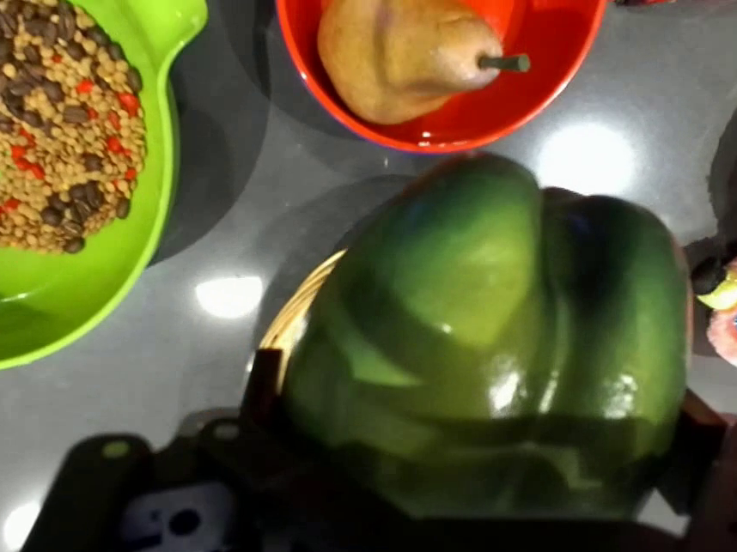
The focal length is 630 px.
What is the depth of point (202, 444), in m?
0.112
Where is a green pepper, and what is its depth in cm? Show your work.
Pixel: (484, 374)
Edge pixels: (322, 288), (676, 414)
Size in pixels = sqrt((676 - 322)**2 + (414 - 288)**2) = 376 px
Physical size ~ 7.1 cm
Distance = focal length * physical size / size in pixels = 630 * 7.1 / 376 = 11.9 cm
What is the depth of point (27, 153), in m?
0.310
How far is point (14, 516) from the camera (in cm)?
37.8
